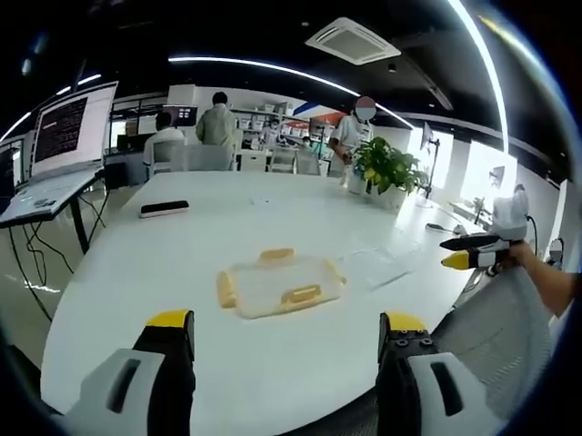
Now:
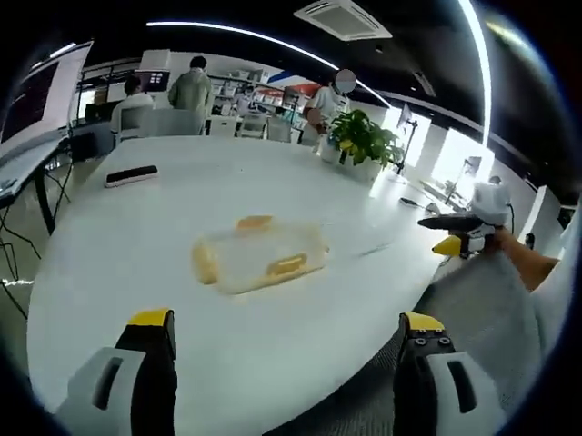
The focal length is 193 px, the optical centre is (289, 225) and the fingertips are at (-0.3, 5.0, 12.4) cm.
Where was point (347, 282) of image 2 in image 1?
[362, 311]
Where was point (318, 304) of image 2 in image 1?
[330, 331]
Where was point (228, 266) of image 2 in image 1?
[247, 294]
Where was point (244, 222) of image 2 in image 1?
[266, 254]
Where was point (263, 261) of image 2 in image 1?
[279, 290]
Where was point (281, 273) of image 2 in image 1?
[296, 302]
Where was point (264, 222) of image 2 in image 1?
[284, 255]
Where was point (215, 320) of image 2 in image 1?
[230, 339]
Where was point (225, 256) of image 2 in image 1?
[245, 285]
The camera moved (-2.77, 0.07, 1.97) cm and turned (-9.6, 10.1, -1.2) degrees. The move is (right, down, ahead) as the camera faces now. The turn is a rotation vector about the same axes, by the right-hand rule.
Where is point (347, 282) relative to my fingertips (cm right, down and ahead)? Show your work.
In image 1: (362, 311)
Lens distortion: too large to triangulate
Depth by eye ≈ 27.0 cm
Right of the camera ≈ 8.8 cm
Down from the camera ≈ 8.5 cm
Offset = (right, down, depth) - fingertips = (8.8, 8.5, 27.0) - (-0.3, 5.0, 12.4) = (9.1, 3.5, 14.6) cm
Between the fingers? no
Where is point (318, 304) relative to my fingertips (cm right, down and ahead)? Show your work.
In image 1: (330, 331)
Lens distortion: too large to triangulate
Depth by eye ≈ 22.3 cm
Right of the camera ≈ 3.7 cm
Down from the camera ≈ 9.9 cm
Offset = (right, down, depth) - fingertips = (3.7, 9.9, 22.3) - (-0.3, 5.0, 12.4) = (4.0, 4.9, 9.9) cm
Between the fingers? no
